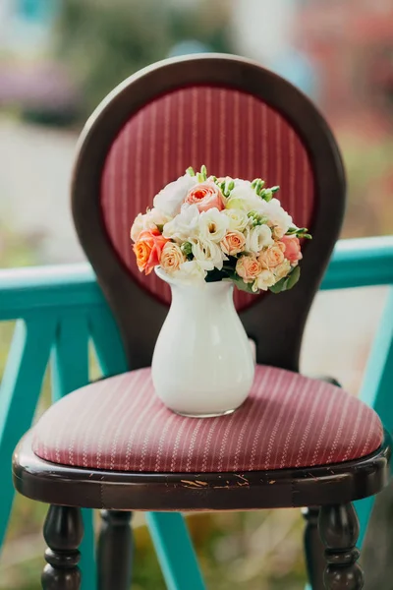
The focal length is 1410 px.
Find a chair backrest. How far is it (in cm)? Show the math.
Location: (225, 143)
Opposite edges: (196, 57), (260, 361)
Size in pixels = sqrt((260 - 196)^2 + (361 - 57)^2) = 311 px
Actual size: about 44.4 cm
Depth = focal length * actual size / size in pixels = 1410 * 44.4 / 311 = 201.3 cm
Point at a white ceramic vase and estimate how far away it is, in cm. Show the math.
Location: (202, 352)
Opposite edges: (198, 285), (206, 417)
Size in pixels = sqrt((206 - 198)^2 + (417 - 285)^2) = 132 px
Actual size: about 16.3 cm
Depth = focal length * actual size / size in pixels = 1410 * 16.3 / 132 = 174.1 cm
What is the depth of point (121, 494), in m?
1.675
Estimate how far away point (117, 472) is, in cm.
168.4
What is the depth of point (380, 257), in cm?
220.5
